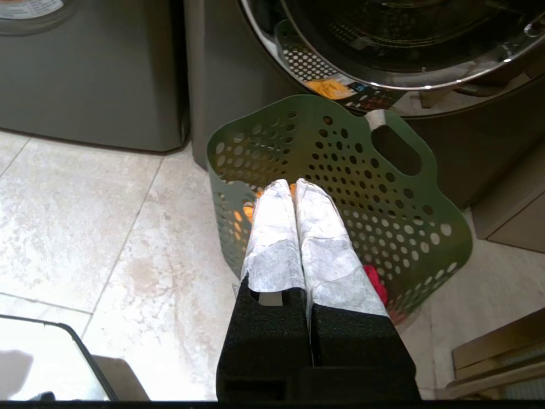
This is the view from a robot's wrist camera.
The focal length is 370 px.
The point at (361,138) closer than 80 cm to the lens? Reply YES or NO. YES
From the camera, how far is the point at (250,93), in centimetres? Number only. 70
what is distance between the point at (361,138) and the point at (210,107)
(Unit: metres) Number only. 0.31
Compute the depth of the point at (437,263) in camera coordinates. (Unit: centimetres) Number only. 59
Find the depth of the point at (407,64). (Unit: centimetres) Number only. 62
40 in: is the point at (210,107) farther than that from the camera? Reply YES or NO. NO
